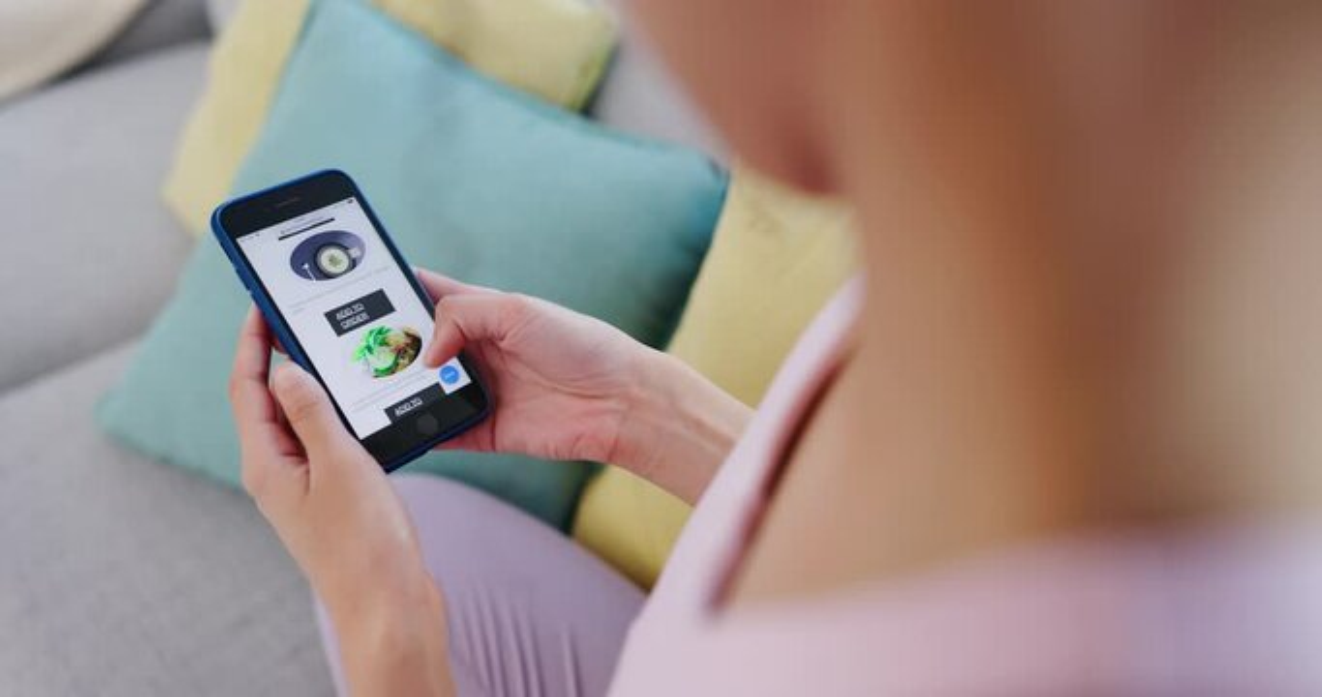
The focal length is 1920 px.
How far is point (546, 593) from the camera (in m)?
0.99
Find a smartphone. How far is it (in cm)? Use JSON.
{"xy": [351, 314], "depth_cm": 81.6}
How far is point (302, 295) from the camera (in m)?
0.81
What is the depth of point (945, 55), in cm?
52.6
